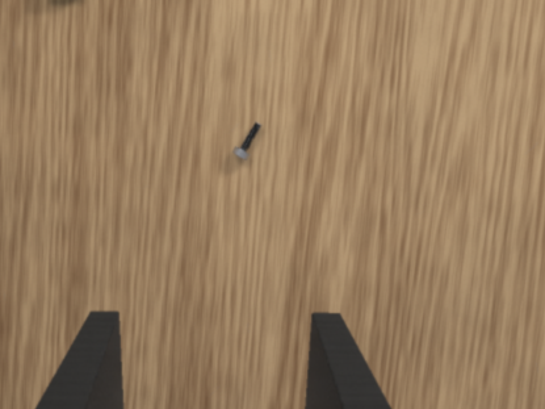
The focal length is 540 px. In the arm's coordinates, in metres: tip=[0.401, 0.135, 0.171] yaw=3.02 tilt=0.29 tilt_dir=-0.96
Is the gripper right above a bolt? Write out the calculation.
Bolt: at (246, 144)
Where the gripper would land: (293, 213)
Error right in the picture ~ -0.032 m
Error up in the picture ~ 0.045 m
Picture right, in the arm's axes = (cos(yaw), sin(yaw)) = (cos(3.02), sin(3.02)) = (-0.993, 0.121)
Picture up, in the arm's axes = (-sin(yaw), cos(yaw)) = (-0.121, -0.993)
Move = error right * picture right + error up * picture up = -0.032 * (-0.993, 0.121) + 0.045 * (-0.121, -0.993) = (0.026, -0.049) m
New position = tip + move = (0.401, 0.135) + (0.026, -0.049) = (0.427, 0.086) m
Length of the move = sqrt(0.026**2 + (-0.049)**2) = 0.055 m
Lined up (within 0.02 m)? 0.055 >= 0.02, so no
